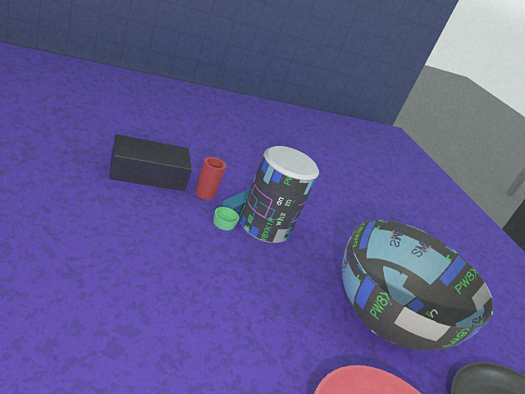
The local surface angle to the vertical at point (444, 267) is 12 degrees.
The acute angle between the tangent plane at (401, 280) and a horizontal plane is 48 degrees.
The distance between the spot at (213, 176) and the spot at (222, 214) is 5 centimeters.
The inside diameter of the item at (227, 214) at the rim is 3 centimeters.
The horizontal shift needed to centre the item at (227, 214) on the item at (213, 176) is 6 centimeters.
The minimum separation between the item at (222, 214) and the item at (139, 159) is 6 centimeters.
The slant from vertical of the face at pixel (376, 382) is 7 degrees.
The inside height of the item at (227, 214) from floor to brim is 1 centimeter.
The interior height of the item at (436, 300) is 8 centimeters.
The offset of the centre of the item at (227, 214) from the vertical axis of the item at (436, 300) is 24 centimeters.
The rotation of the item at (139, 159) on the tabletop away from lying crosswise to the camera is 12 degrees.
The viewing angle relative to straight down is 59 degrees.
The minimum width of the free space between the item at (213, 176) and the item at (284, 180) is 4 centimeters.
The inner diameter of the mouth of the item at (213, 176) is 2 centimeters.
